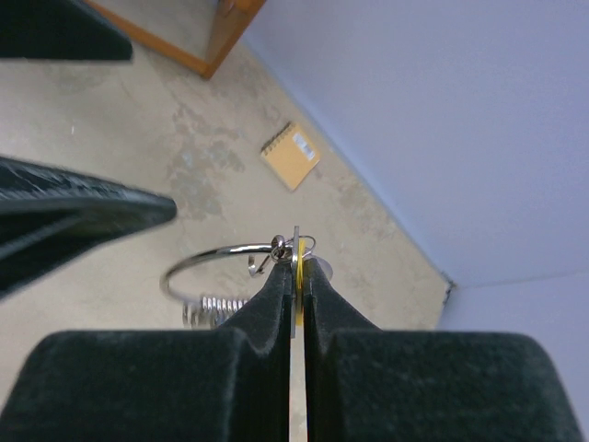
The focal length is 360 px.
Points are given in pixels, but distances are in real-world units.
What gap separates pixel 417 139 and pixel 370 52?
168mm

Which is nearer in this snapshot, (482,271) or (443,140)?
(443,140)

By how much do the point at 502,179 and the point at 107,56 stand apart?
62.2 cm

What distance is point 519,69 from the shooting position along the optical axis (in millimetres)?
489

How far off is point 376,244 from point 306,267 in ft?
1.926

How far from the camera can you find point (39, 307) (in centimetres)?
36.6

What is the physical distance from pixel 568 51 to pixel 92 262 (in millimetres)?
632

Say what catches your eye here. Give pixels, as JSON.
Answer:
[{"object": "small coil", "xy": [218, 310]}, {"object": "silver keyring", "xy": [213, 257]}]

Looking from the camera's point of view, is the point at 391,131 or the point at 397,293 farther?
the point at 397,293

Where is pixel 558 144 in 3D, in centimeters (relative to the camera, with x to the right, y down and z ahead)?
(38.2, -12.1, 53.0)

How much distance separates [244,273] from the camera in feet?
1.690

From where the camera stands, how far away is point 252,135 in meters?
0.583

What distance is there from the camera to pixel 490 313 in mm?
735

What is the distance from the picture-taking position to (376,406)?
0.030m

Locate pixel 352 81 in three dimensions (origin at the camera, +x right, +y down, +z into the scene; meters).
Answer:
(0.089, -0.246, 0.614)

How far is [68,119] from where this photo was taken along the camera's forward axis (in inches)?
16.75

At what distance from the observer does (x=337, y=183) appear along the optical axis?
0.675 meters

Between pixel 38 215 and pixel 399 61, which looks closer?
pixel 38 215
